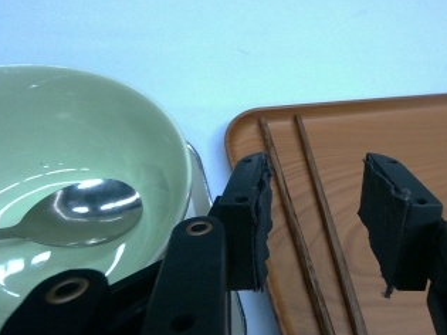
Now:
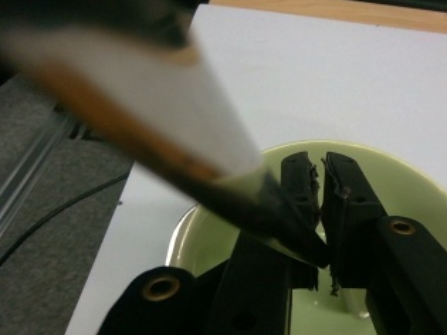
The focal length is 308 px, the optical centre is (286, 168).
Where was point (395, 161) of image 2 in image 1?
[94, 75]
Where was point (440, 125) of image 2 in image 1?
[219, 56]
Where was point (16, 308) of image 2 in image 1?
out of view
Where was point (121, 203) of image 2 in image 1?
out of view
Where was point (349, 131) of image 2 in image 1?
[119, 72]
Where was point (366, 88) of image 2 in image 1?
[142, 28]
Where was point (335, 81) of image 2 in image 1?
[105, 24]
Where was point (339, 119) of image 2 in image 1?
[107, 62]
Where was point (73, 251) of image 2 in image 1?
out of view
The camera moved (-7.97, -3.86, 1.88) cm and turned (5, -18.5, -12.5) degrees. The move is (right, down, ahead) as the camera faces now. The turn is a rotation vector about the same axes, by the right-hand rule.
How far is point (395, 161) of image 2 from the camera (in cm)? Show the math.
In image 1: (94, 75)
Lens distortion: small
Without the rotation = (94, 75) rotated by (-5, 18.5, 12.5) degrees = (232, 89)
Parallax in x = 232 − 395 = -163 px
Pixels from centre = 232 − 286 = -54 px
Depth = (focal length × move right − pixels from centre × move ahead) / parallax = (308 × (-7.97) − (-54) × 1.88) / (-163) = (-2454.76 − (-101.52)) / (-163) = -2353.24 / (-163) = 14.4 cm
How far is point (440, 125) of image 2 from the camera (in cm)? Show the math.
In image 1: (219, 56)
Lens distortion: small
Without the rotation = (219, 56) rotated by (-5, 18.5, 12.5) degrees = (341, 85)
Parallax in x = 341 − 440 = -99 px
Pixels from centre = 341 − 286 = 55 px
Depth = (focal length × move right − pixels from centre × move ahead) / parallax = (308 × (-7.97) − 55 × 1.88) / (-99) = (-2454.76 − 103.4) / (-99) = -2558.16 / (-99) = 25.8 cm
